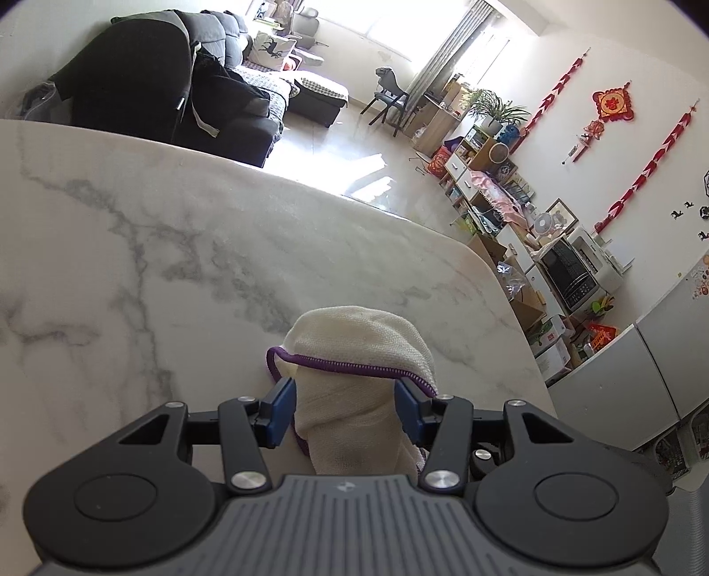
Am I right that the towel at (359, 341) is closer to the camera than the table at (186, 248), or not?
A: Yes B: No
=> A
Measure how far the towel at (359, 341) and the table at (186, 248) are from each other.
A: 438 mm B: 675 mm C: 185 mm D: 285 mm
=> C
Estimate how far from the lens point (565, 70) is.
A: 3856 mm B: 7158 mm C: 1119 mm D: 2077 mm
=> D
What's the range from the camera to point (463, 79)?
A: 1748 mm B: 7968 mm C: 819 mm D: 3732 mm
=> D
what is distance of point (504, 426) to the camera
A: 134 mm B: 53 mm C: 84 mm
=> C
